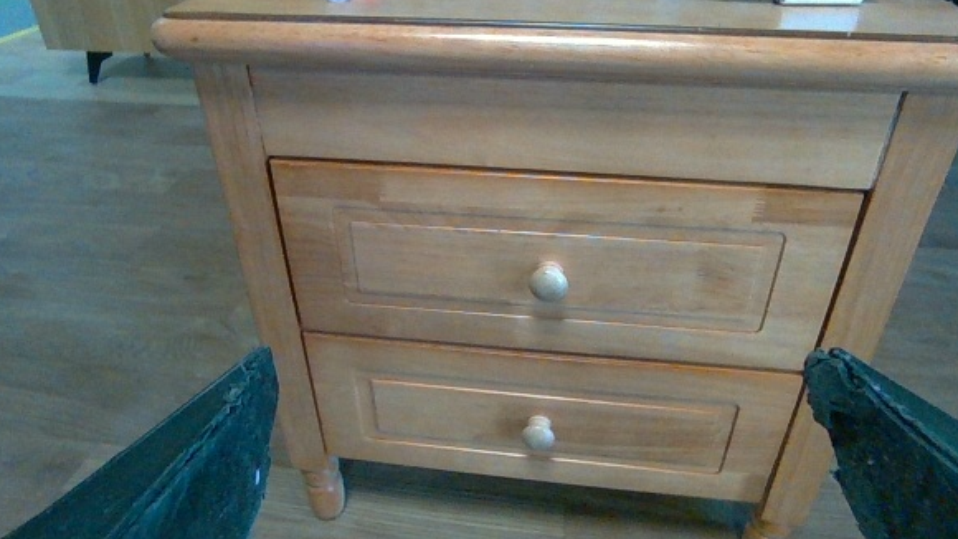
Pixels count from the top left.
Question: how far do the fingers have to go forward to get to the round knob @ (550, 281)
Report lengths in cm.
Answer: 27.3 centimetres more.

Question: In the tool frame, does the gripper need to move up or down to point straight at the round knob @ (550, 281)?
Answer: Go down.

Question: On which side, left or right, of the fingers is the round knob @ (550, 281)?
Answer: Confirmed: right.

